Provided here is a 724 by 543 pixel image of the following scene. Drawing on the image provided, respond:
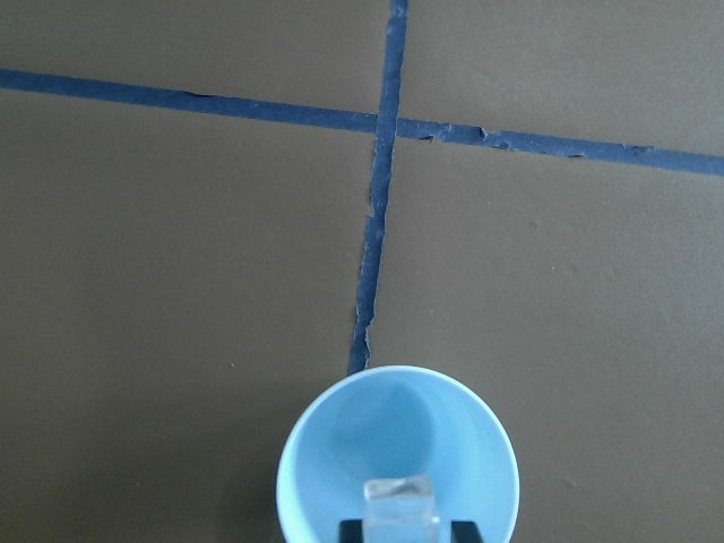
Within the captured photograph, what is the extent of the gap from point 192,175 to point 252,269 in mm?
55

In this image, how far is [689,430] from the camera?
25.3 cm

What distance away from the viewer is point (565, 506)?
248 mm

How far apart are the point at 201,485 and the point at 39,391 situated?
89mm

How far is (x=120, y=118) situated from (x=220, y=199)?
0.065 meters

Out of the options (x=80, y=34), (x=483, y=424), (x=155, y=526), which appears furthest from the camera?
(x=80, y=34)

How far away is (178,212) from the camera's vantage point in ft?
0.840

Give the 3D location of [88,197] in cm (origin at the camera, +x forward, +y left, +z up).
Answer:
(25.5, 13.4, 3.5)

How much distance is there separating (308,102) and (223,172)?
0.055 metres

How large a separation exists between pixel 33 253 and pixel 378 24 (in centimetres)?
20.5

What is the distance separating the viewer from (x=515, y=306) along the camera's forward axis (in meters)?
0.256

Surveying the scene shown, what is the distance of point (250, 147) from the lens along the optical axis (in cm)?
26.0

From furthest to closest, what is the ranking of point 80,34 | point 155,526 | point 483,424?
1. point 80,34
2. point 155,526
3. point 483,424

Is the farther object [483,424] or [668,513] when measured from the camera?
[668,513]

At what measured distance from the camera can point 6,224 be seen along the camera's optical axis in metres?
0.253

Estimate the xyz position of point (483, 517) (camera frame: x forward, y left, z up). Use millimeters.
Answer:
(185, -42, -88)

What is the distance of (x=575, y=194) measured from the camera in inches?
10.34

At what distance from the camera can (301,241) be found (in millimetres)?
256

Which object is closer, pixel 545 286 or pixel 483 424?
pixel 483 424

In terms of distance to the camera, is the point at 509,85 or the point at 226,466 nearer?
the point at 226,466

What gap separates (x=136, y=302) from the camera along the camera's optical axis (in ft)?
0.824

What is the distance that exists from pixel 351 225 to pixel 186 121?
97 mm

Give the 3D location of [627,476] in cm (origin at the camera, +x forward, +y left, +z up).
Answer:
(25.0, -12.6, -9.9)
